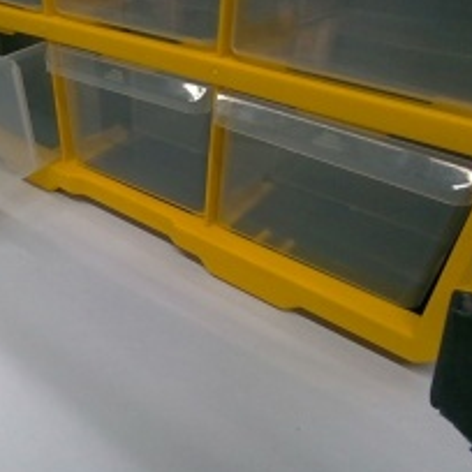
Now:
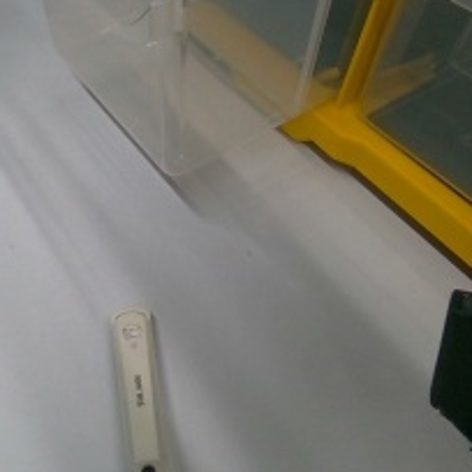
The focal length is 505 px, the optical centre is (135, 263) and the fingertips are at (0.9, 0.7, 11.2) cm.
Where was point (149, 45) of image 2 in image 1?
out of view
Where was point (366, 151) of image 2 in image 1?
[88, 182]
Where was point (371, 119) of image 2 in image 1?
[87, 164]
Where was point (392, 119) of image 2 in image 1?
[100, 162]
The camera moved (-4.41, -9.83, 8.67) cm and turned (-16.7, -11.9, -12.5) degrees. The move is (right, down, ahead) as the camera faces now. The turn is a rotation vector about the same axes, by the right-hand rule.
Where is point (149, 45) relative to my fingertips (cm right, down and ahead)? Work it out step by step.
Same point in image 1: out of view, so can't triangulate
Depth by eye: about 16.3 cm
Right of the camera = (x - centre x) * depth / focal length = (149 - 135) * 16.3 / 505 = 0.5 cm
Down from the camera = (y - centre y) * depth / focal length = (45 - 263) * 16.3 / 505 = -7.0 cm
Offset = (right, down, depth) - fingertips = (0.5, -7.0, 16.3) - (0.9, 0.7, 11.2) = (-0.4, -7.7, 5.1) cm
Between the fingers? no
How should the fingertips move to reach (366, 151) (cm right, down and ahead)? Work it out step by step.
Same point in image 1: (88, 182)
Lens distortion: small
With the camera's turn undone = (88, 182) rotated by (16.7, 11.9, 12.5) degrees = (232, 21)
Disparity in x = 232 - 366 = -134 px
Pixels from centre = 232 - 135 = 97 px
Depth = (focal length * move right - pixels from centre * move ahead) / disparity = (505 * (-4.41) - 97 * 8.67) / (-134) = (-2227.05 - 840.99) / (-134) = -3068.04 / (-134) = 22.9 cm
Right of the camera = (x - centre x) * depth / focal length = (366 - 135) * 22.9 / 505 = 10.5 cm
Down from the camera = (y - centre y) * depth / focal length = (151 - 263) * 22.9 / 505 = -5.1 cm
Offset = (right, down, depth) - fingertips = (10.5, -5.1, 22.9) - (0.9, 0.7, 11.2) = (9.6, -5.8, 11.7) cm
Between the fingers? no
